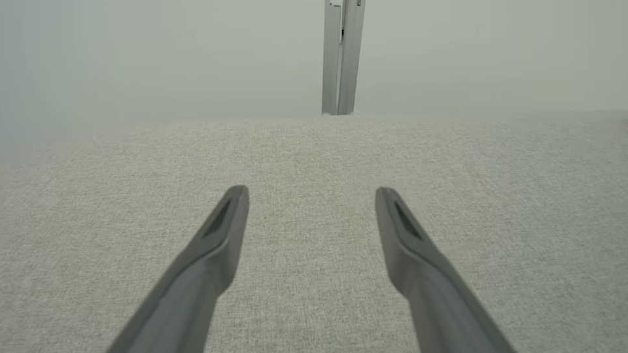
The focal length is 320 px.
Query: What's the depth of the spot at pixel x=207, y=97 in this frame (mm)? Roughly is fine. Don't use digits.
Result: six hundred ninety-nine millimetres
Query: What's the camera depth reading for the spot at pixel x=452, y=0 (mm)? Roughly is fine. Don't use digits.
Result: six hundred fifty-two millimetres
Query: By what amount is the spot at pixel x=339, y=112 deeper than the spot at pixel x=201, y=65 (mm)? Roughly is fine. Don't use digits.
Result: one hundred millimetres
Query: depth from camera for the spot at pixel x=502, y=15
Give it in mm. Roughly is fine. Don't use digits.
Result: six hundred eighty millimetres
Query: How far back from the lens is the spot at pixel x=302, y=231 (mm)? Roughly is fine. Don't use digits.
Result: two hundred thirty-six millimetres
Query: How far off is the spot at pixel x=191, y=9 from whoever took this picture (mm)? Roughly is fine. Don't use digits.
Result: five hundred ninety-seven millimetres
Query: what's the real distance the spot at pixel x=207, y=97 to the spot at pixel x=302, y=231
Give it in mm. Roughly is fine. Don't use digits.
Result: five hundred fifty-nine millimetres
